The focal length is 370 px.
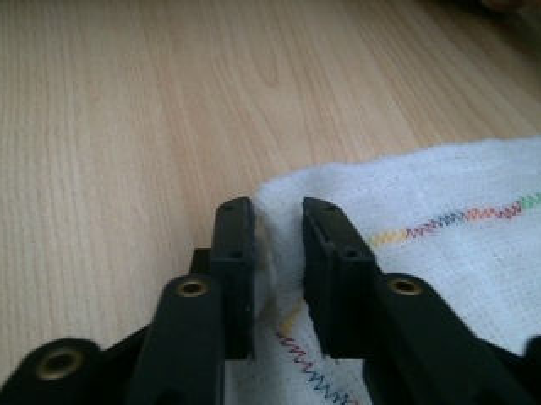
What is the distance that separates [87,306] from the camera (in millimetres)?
98

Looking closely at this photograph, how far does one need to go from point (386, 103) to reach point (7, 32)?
148mm

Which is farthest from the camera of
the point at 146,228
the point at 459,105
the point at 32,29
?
the point at 459,105

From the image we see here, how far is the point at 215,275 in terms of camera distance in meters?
0.07

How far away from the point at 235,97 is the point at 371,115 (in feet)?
0.17

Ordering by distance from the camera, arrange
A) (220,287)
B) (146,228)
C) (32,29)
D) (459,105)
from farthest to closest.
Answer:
(459,105), (32,29), (146,228), (220,287)

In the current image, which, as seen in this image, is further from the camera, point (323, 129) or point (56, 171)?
point (323, 129)

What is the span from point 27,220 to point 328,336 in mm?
91

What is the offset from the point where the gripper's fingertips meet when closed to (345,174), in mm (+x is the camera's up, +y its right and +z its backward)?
(17, 22, -3)

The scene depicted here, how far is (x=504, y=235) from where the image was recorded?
0.381ft

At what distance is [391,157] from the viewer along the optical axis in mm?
127

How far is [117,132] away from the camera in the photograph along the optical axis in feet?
0.40

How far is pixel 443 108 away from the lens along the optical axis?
0.16 m

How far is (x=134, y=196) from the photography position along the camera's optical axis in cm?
11.3

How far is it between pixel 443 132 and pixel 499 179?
0.03 meters

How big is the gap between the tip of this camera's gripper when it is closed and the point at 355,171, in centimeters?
3.2

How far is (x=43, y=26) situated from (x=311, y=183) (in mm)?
121

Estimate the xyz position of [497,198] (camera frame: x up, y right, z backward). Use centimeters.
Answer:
(0.1, 7.4, -12.4)

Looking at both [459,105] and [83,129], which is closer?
[83,129]

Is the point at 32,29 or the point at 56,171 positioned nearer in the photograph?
the point at 56,171

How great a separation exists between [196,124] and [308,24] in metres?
0.07

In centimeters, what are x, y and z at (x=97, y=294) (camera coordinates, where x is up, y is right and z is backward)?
(-2.6, -4.9, -9.9)

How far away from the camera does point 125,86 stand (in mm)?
130

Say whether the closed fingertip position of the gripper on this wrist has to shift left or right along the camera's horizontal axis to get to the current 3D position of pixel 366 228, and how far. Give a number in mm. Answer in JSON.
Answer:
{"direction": "right", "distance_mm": 26}

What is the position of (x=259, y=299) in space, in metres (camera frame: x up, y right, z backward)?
(-0.024, -0.003, -0.091)

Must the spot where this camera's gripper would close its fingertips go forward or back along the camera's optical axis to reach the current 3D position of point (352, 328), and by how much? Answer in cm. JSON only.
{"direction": "back", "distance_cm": 3.6}

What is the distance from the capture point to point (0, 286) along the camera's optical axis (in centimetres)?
9.5
